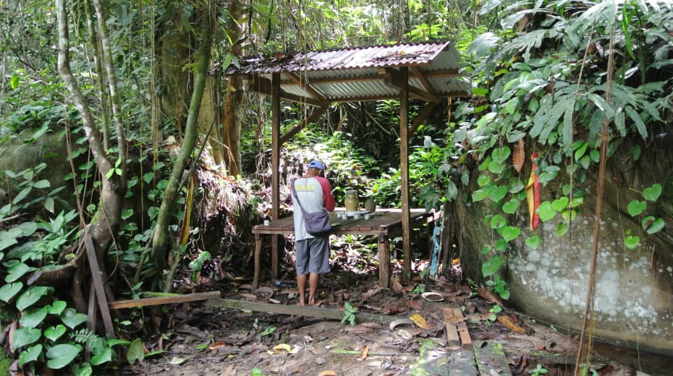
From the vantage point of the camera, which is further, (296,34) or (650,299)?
(296,34)

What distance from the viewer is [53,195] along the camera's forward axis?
5.05 m

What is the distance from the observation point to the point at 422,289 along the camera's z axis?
5809 millimetres

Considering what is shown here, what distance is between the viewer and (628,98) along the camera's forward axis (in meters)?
3.44

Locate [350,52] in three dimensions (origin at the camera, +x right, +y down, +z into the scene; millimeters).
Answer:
(179, -1720, 6258)

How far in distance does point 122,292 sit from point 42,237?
34.6 inches

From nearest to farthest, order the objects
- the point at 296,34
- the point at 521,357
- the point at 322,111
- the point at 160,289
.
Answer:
1. the point at 521,357
2. the point at 160,289
3. the point at 296,34
4. the point at 322,111

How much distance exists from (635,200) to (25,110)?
19.9ft

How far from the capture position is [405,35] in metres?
9.40

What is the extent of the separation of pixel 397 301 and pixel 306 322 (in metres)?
1.06

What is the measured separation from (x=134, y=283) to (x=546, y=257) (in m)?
4.13

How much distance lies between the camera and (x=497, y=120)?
4.80 metres

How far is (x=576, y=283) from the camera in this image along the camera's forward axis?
187 inches

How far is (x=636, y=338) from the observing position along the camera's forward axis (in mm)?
4457

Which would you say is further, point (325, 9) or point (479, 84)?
point (325, 9)

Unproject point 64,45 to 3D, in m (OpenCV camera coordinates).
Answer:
(-2.36, -1.24, 4.27)

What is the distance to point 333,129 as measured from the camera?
10.6 m

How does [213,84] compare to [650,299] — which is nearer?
[650,299]

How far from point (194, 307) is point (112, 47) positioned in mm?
3356

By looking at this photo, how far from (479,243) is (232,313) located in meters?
2.92

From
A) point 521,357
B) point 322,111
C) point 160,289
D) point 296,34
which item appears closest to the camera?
point 521,357

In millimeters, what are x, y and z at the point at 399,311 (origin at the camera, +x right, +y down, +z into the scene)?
(672, 1323, 5258)

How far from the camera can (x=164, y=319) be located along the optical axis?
5020 millimetres
